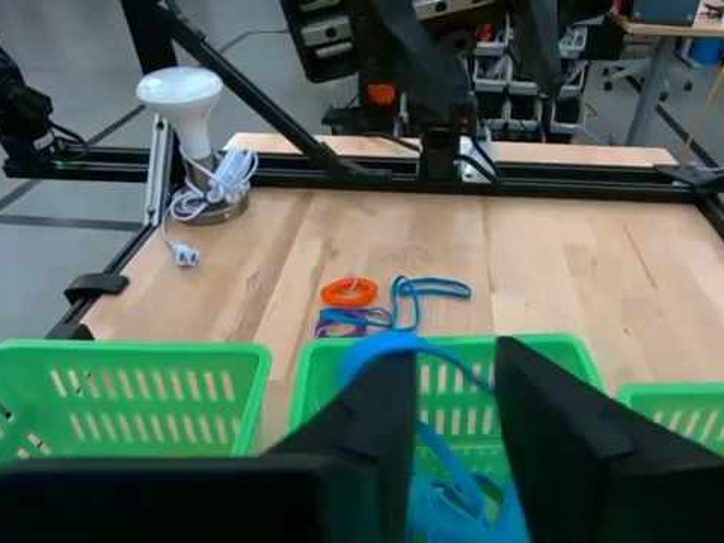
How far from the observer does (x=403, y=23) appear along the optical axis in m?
0.236

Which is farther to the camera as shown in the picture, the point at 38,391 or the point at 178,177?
the point at 178,177

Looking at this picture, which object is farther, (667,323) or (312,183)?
(312,183)

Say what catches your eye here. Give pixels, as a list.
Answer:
- blue ring (370,353)

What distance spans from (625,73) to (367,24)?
3.842 meters

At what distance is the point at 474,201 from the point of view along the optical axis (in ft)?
2.177

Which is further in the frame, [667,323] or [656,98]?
[656,98]

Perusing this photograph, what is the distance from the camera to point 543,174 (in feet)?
2.270

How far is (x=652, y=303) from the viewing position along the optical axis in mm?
487

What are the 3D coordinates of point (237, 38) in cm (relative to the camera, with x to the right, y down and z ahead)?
(-100.5, -190.3, 406.3)

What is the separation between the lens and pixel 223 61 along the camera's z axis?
24.23 inches

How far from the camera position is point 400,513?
0.074m

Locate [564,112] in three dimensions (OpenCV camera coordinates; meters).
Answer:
(0.964, -0.755, 2.222)

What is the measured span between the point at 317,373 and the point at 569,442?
0.137 m

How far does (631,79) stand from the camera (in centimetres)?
342.9

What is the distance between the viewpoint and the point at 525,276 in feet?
1.751

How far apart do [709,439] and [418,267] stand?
38.9cm

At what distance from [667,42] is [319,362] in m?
2.725
